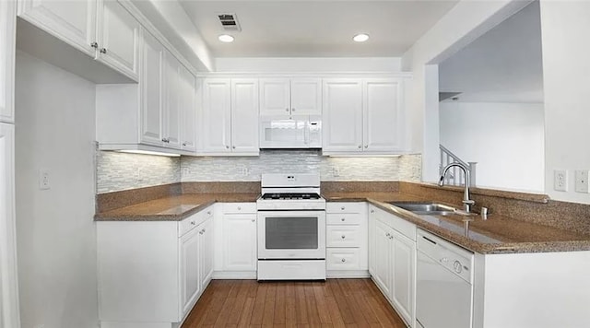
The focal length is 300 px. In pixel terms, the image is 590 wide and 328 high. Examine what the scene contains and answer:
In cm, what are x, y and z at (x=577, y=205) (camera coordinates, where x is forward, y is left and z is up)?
(153, -143, -21)

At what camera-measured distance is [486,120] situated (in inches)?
250

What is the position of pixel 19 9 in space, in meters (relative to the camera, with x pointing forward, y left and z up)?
(1.16, 1.06, 0.60)

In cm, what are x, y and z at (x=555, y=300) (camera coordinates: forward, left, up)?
(137, -118, -62)

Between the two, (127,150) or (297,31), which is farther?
(297,31)

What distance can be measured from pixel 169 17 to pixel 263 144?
63.8 inches

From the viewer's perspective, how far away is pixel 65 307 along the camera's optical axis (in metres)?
1.87

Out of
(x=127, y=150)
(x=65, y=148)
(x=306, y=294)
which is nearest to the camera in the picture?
(x=65, y=148)

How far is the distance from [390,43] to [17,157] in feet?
10.8

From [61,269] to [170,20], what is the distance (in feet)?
6.05

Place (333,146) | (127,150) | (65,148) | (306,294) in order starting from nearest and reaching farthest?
(65,148) < (127,150) < (306,294) < (333,146)

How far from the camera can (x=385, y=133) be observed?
355 centimetres

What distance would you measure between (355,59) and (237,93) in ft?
4.96

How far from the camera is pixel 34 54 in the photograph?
1.60 meters

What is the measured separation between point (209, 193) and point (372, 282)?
2151 mm

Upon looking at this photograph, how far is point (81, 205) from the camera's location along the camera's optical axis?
79.5 inches

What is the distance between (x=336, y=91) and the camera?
11.6ft

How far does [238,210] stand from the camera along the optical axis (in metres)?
3.21

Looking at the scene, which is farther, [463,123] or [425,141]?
[463,123]

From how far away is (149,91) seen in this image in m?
2.31

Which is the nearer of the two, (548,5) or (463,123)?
(548,5)

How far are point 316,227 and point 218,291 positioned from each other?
116 cm

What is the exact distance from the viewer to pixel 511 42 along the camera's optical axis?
3176 millimetres
